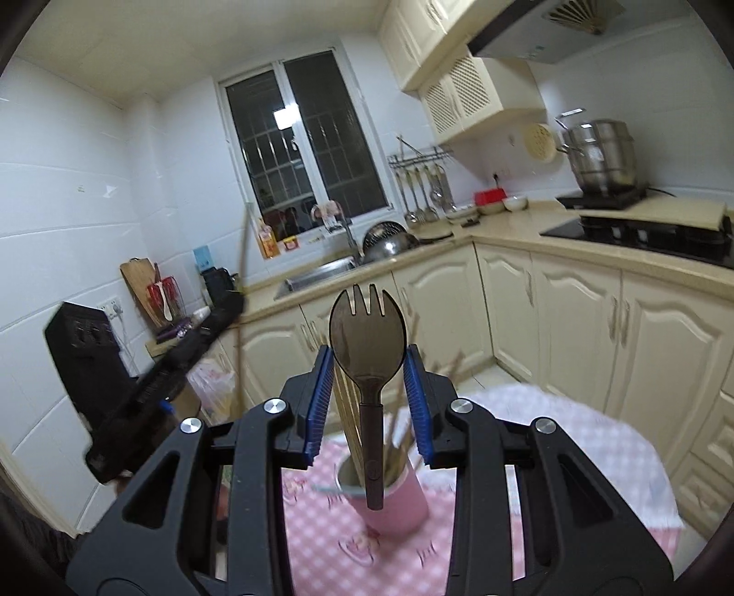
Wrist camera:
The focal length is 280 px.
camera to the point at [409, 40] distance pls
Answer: ~117 cm.
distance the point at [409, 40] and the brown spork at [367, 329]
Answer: ~177 cm.
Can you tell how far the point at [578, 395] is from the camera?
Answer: ~79 cm.
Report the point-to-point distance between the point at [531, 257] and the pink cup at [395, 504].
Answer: ~94 cm.
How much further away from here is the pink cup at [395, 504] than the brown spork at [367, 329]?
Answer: ~9 cm.
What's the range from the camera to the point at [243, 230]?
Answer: ~161 cm.
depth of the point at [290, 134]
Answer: ~163 cm.
